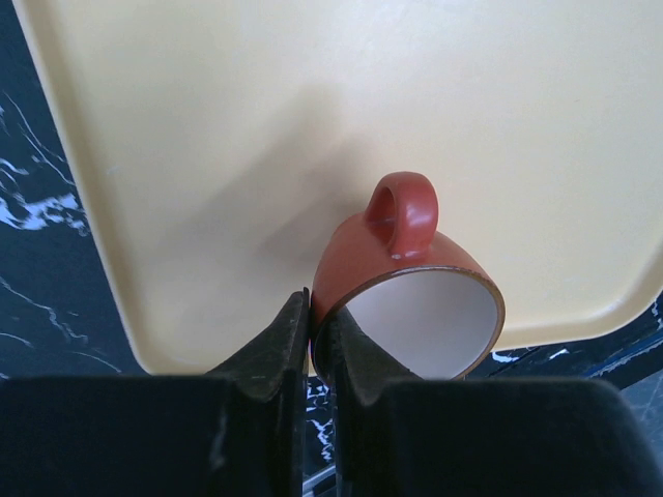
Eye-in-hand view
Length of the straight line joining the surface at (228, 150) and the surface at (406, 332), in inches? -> 3.8 inches
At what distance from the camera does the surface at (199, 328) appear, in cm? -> 21.0 centimeters
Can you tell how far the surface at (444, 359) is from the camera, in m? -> 0.149 meters
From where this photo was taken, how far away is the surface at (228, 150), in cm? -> 15.9 centimeters
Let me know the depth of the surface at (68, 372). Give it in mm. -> 215 millimeters
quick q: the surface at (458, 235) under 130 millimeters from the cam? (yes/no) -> no
